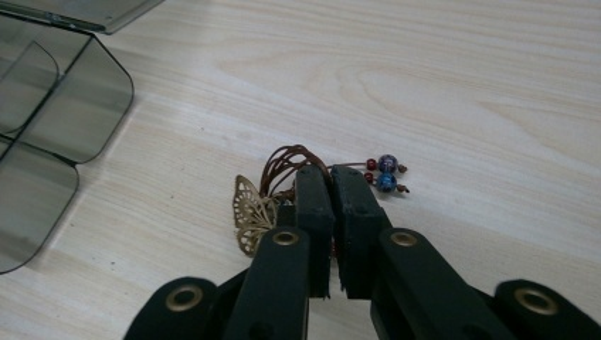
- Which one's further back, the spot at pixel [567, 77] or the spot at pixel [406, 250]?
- The spot at pixel [567, 77] is the farther one.
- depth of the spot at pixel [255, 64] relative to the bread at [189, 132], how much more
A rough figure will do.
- I can't find the bread in this picture.
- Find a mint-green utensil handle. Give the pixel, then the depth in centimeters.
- This photo doesn't show any mint-green utensil handle.
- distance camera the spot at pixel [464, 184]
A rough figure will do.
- That's 15 cm.
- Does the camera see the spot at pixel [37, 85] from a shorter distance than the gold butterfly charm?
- no
